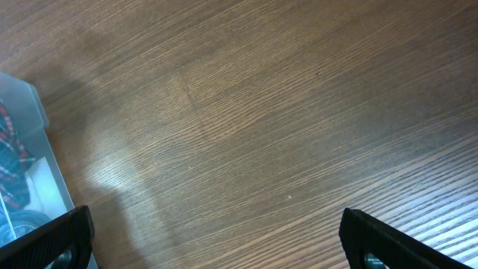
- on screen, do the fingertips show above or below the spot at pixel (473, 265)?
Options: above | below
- above
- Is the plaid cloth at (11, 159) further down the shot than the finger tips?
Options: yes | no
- no
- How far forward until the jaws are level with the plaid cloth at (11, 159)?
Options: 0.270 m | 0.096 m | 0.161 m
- 0.161 m
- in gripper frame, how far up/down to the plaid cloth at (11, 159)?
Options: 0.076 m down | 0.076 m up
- 0.076 m down
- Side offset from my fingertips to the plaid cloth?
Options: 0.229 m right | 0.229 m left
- 0.229 m left
